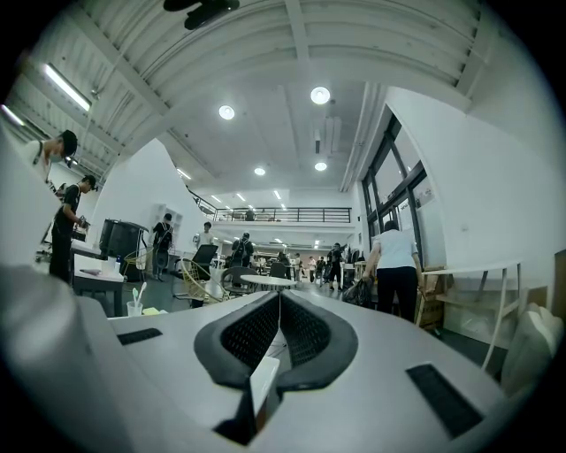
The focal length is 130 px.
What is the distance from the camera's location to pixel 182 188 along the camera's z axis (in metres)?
3.736

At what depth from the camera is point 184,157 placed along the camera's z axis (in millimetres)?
5283

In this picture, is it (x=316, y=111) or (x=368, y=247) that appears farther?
(x=368, y=247)

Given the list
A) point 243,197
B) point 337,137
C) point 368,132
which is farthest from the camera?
point 243,197

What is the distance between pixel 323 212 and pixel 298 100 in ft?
14.289

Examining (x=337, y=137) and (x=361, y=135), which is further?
(x=337, y=137)

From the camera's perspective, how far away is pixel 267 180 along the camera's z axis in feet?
21.727

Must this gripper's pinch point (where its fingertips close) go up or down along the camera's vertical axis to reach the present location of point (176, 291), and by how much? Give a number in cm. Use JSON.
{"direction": "down", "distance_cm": 104.4}

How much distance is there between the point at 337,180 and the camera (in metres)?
5.960

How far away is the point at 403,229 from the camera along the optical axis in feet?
8.478

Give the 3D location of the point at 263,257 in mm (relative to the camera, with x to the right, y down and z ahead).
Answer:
(-917, 1584, 6173)

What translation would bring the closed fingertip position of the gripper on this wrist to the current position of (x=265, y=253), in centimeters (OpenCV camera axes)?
(-83.3, 133.3, 614.3)

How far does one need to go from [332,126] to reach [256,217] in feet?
16.062

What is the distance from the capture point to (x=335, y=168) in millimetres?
5320

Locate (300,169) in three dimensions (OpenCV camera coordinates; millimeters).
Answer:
(766, -2499, 5777)

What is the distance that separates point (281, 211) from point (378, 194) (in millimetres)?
4034

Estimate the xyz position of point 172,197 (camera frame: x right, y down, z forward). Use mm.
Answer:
(-3353, -806, 3301)

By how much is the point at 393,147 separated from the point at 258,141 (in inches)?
177.83

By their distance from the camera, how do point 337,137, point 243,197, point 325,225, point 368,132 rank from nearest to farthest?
point 368,132 < point 337,137 < point 325,225 < point 243,197

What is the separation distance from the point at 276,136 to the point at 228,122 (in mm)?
1811

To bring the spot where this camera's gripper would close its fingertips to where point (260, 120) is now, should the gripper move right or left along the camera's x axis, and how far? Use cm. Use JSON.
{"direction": "left", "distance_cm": 77.2}

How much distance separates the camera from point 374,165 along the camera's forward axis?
3.944 meters

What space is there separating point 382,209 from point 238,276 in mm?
4186

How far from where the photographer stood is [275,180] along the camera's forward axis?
653.8cm

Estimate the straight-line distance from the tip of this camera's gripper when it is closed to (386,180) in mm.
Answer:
4741

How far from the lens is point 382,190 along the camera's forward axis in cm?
365.2

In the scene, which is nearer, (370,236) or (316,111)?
(316,111)
